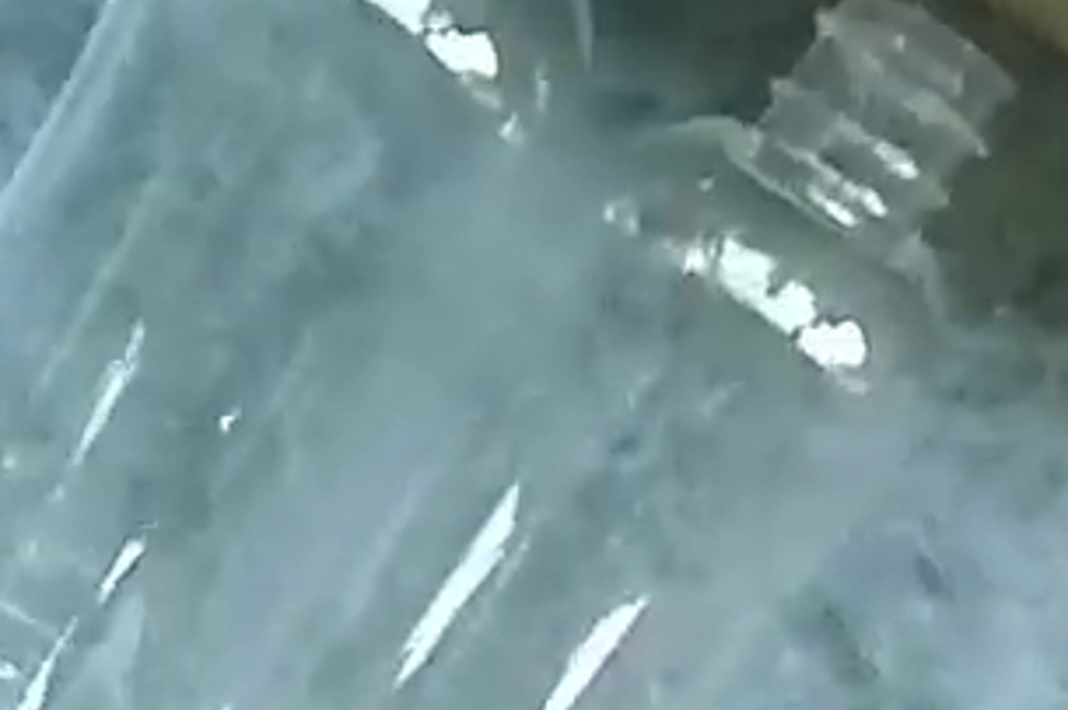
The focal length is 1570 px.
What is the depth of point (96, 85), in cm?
16.1
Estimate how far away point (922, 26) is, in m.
0.155
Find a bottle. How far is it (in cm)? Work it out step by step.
Pixel: (358, 22)
Edge pixels: (79, 154), (385, 338)
Size in the image = sqrt((385 - 79)**2 + (338 - 154)**2) = 357 px
Actual size ~ 3.6 cm
Distance = focal length * actual size / size in the image = 1570 * 3.6 / 357 = 15.8 cm
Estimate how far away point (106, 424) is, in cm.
17.1
